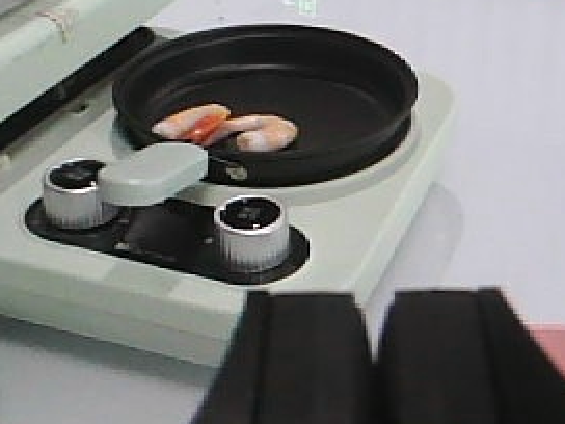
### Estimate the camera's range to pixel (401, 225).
approx. 501 mm

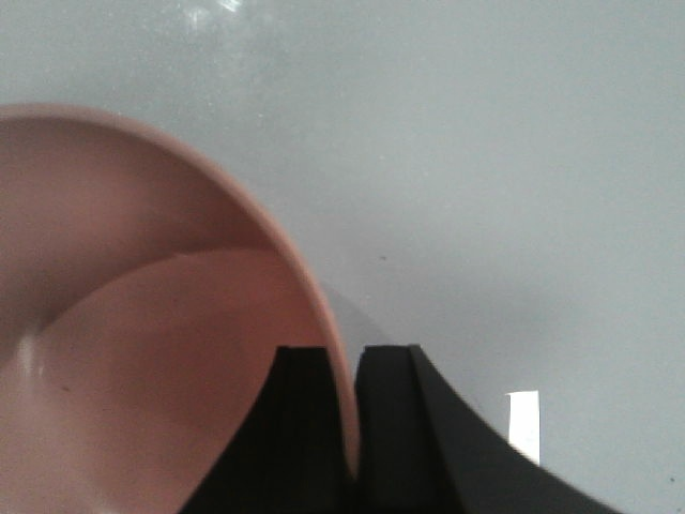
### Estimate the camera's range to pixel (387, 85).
approx. 168 mm

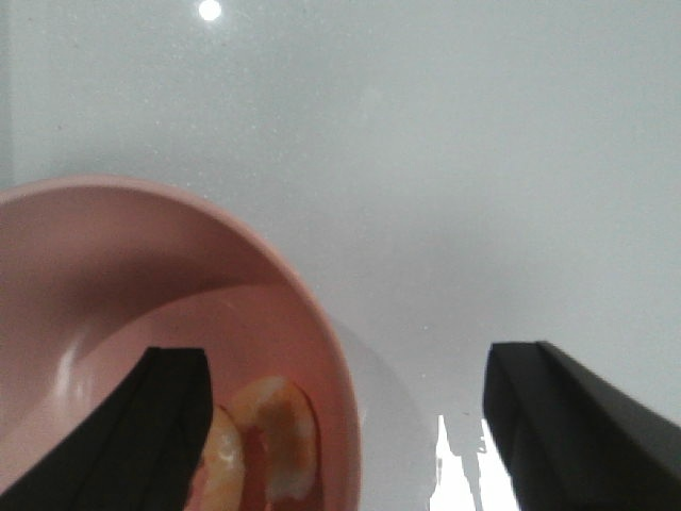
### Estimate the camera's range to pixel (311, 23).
approx. 195 mm

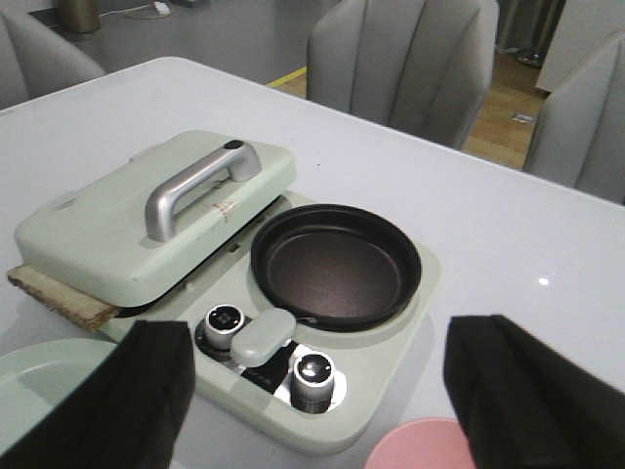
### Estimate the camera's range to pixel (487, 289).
approx. 558 mm

